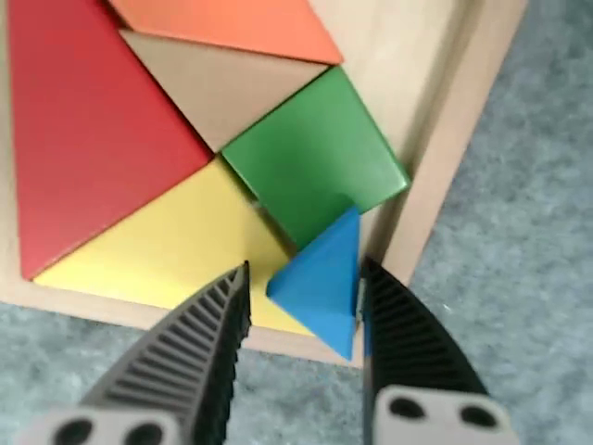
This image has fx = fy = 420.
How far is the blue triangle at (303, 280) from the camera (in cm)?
10.7
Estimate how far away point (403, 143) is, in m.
0.101
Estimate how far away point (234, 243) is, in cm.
11.0
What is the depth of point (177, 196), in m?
0.103
